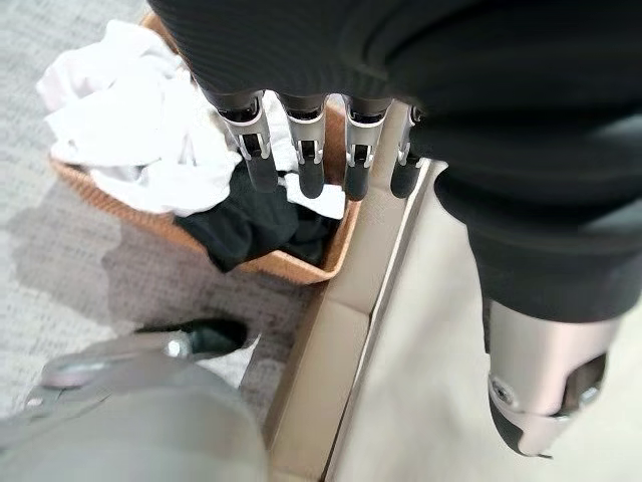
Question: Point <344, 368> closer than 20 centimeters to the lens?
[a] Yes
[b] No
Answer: b

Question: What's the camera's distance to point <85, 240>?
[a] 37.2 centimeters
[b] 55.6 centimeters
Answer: b

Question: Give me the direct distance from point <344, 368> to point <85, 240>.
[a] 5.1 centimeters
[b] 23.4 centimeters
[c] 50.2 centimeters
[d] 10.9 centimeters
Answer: c

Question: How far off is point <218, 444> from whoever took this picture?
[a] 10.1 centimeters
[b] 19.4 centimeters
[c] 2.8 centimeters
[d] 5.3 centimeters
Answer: b

